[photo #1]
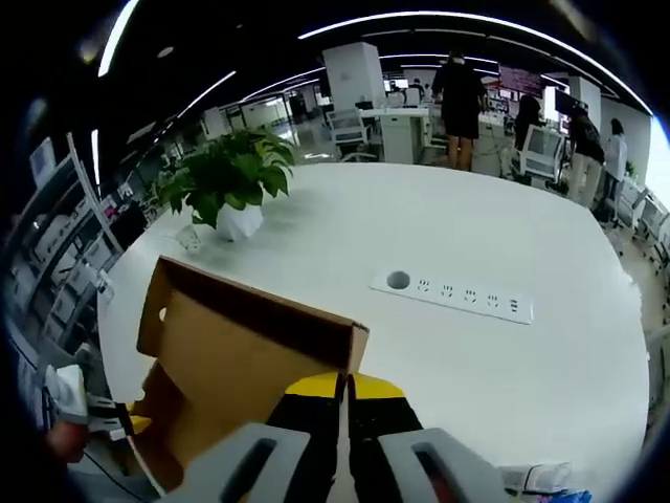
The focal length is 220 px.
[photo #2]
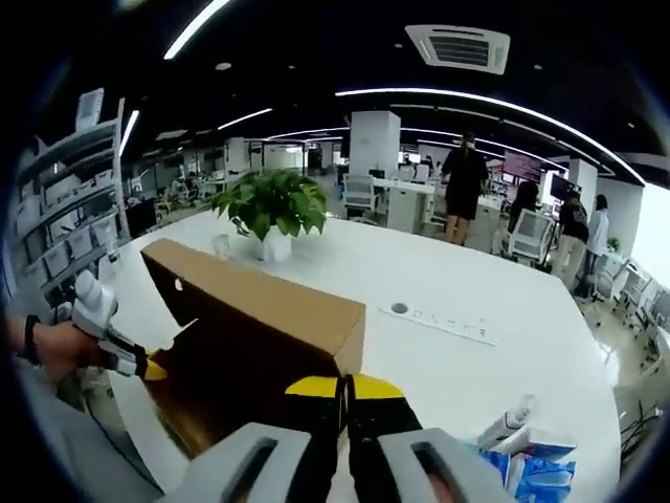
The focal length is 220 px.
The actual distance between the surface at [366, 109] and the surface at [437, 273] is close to 576.1 cm.
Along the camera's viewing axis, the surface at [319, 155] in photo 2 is 545.9 cm out.
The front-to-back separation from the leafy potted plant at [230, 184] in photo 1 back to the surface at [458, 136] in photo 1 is 146.7 cm.
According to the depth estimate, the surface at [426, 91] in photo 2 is 270.6 cm from the camera.
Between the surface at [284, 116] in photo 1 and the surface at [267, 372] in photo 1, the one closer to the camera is the surface at [267, 372] in photo 1.
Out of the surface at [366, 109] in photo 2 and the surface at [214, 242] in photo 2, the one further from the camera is the surface at [366, 109] in photo 2.
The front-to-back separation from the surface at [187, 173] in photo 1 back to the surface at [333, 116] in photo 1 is 214.0 cm.
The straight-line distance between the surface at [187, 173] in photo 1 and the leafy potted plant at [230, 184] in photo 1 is 11.0 cm.
